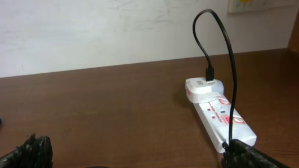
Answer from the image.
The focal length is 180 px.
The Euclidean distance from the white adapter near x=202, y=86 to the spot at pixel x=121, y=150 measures 7.6 inches.
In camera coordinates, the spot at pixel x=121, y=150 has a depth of 12.2 inches.
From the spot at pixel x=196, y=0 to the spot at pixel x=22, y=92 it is 22.8 inches.
